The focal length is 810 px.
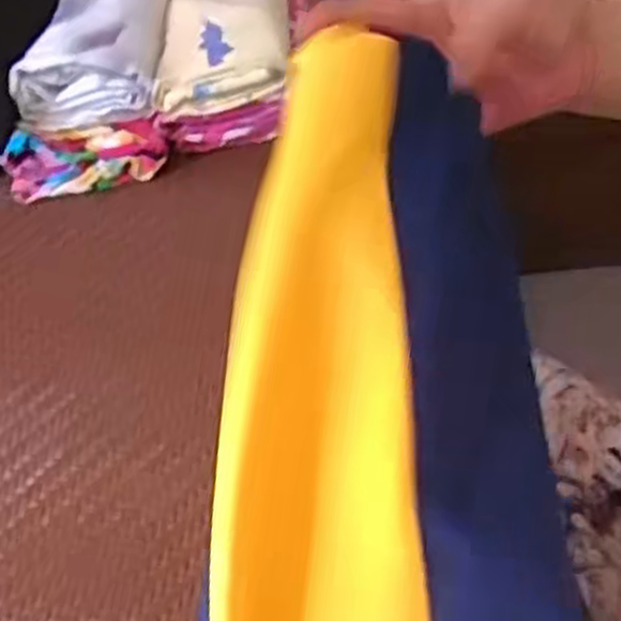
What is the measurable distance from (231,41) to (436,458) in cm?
43.6

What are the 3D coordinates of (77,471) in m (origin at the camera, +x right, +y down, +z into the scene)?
(-0.129, 0.091, 0.449)

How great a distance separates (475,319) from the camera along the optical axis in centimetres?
27.5

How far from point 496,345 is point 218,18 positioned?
1.415ft

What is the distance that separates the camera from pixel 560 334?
3.617 feet

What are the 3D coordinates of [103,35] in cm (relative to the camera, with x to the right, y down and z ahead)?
(-14.8, -19.3, 61.5)

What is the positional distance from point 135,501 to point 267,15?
37.4cm

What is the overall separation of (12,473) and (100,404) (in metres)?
0.062

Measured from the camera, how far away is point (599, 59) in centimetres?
41.8

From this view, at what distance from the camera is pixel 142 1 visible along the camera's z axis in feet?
2.062

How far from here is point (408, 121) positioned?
328 mm

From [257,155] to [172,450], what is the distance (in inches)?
10.45

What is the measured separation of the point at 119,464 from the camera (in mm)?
449

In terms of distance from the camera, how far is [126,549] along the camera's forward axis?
41.8 centimetres

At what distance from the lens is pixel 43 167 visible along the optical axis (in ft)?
2.026

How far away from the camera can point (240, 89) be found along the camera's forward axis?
59.0cm

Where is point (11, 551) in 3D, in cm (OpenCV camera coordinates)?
(-15.9, 13.0, 42.7)
